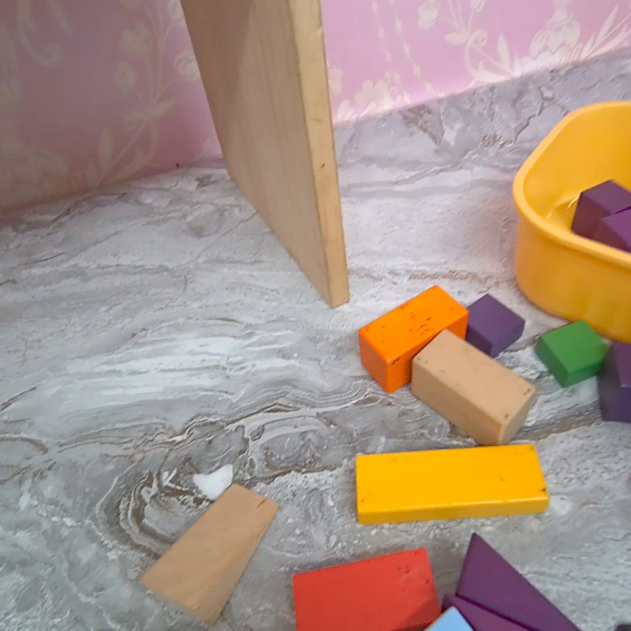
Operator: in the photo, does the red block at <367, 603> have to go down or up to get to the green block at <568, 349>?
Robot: up
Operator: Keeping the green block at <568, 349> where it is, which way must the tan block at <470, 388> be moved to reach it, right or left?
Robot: right
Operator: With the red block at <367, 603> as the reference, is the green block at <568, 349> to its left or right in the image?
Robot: right
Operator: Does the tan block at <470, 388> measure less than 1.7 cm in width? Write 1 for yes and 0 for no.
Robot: 0
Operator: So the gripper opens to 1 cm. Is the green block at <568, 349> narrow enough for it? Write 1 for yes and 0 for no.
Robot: 0
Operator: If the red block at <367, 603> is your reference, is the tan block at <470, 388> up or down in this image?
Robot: up
